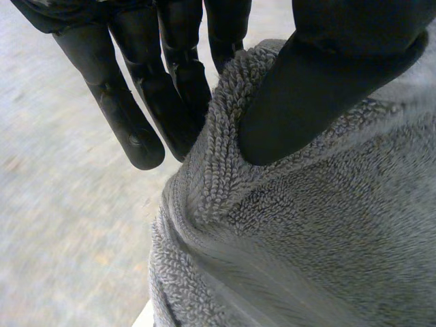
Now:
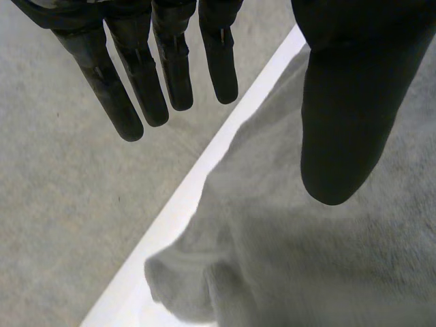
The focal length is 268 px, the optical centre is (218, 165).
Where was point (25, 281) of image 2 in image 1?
[59, 315]
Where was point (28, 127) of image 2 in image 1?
[62, 163]
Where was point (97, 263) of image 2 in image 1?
[127, 295]
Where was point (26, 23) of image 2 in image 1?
[62, 65]
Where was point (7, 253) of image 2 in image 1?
[43, 288]
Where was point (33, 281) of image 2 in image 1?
[66, 314]
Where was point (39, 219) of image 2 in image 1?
[73, 253]
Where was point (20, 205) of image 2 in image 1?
[55, 240]
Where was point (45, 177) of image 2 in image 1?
[79, 211]
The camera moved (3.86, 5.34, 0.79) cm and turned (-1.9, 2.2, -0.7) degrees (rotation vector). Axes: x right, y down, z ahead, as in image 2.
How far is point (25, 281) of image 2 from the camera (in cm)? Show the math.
Same point in image 1: (59, 315)
Lens distortion: small
Without the rotation = (59, 315) rotated by (1.9, -2.2, 0.7) degrees = (46, 305)
Disparity in y = 305 - 281 = 24 px
Pixels from centre = 305 - 165 = 140 px
Depth = (focal length * move down - pixels from centre * move ahead) / disparity = (268 * 5.34 - 140 * 0.79) / 24 = (1431.12 - 110.6) / 24 = 1320.52 / 24 = 55.0 cm
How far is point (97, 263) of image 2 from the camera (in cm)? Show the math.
Same point in image 1: (127, 295)
Lens distortion: small
Without the rotation = (127, 295) rotated by (1.9, -2.2, 0.7) degrees = (115, 285)
Disparity in y = 285 - 263 = 22 px
Pixels from centre = 285 - 165 = 120 px
Depth = (focal length * move down - pixels from centre * move ahead) / disparity = (268 * 5.34 - 120 * 0.79) / 22 = (1431.12 - 94.8) / 22 = 1336.32 / 22 = 60.7 cm
